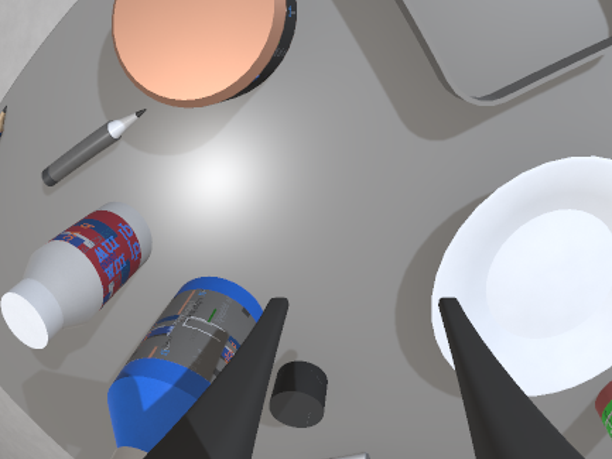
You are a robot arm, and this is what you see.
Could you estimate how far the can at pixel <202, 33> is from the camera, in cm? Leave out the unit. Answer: 15.9
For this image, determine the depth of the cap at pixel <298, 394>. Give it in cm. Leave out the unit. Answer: 23.6
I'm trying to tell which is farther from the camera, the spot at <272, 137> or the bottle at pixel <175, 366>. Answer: spot at <272, 137>
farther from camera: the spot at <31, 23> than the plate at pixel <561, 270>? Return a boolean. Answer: True
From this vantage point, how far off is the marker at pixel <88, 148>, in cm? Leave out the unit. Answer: 21.2
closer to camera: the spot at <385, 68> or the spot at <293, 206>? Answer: spot at <385, 68>
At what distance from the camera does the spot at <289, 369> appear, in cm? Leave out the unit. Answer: 25.6
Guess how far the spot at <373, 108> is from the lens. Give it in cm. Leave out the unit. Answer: 19.5
